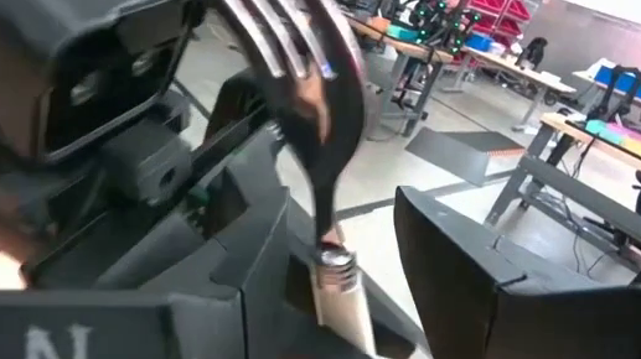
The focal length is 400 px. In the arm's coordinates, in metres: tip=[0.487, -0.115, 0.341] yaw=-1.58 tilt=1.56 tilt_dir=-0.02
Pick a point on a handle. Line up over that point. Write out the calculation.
Handle: at (335, 277)
Spot straight below the gripper: (329, 269)
Gap right in the picture ≈ 0.002 m
Gap up in the picture ≈ -0.002 m
Picture right, in the arm's axes = (cos(yaw), sin(yaw)) = (cos(-1.58), sin(-1.58)) = (-0.009, -1.000)
Picture up, in the arm's axes = (-sin(yaw), cos(yaw)) = (1.000, -0.009)
Move = gap right × picture right + gap up × picture up = 0.002 × (-0.009, -1.000) + (-0.002) × (1.000, -0.009) = (-0.002, -0.002) m
Goal = tip + move = (0.487, -0.115) + (-0.002, -0.002) = (0.485, -0.117) m
Length of the move = √((-0.002)² + (-0.002)²) = 0.003 m
Lined up already (within 0.02 m)? 0.003 < 0.02, so yes
